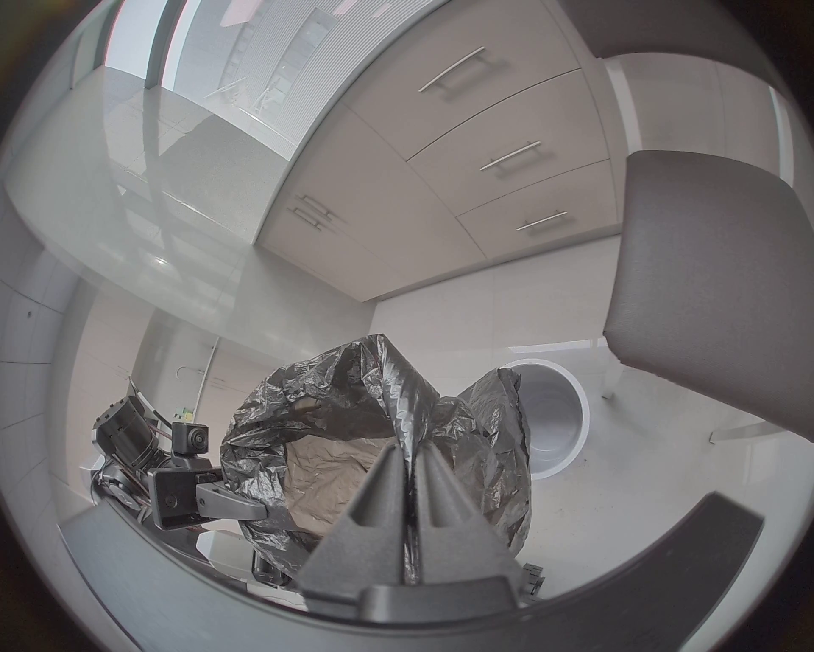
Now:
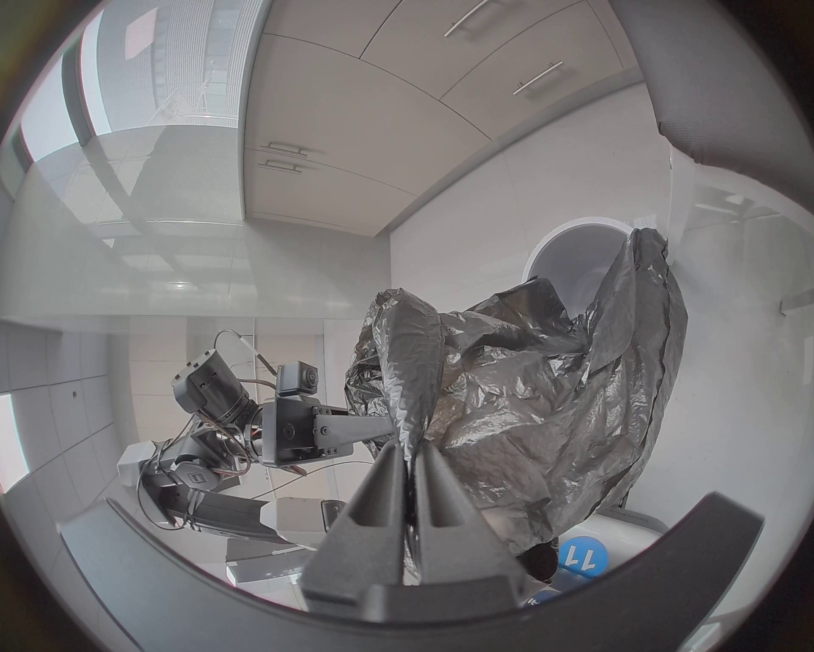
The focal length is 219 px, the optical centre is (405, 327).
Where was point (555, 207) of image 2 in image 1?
[523, 329]
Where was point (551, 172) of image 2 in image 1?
[528, 298]
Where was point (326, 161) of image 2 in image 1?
[345, 229]
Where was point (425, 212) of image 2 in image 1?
[413, 296]
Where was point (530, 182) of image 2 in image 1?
[508, 302]
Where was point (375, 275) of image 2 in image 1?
[352, 337]
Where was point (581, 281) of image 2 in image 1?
[529, 399]
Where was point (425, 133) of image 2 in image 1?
[434, 238]
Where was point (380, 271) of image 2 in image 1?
[357, 334]
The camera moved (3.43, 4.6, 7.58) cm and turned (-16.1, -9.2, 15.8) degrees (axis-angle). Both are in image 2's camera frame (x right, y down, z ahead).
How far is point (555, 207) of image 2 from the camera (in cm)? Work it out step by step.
Match in image 1: (523, 329)
Lens distortion: too large to triangulate
Depth by eye ≈ 49.2 cm
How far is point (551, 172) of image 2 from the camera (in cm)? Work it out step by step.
Match in image 1: (528, 298)
Lens distortion: too large to triangulate
Depth by eye ≈ 48.2 cm
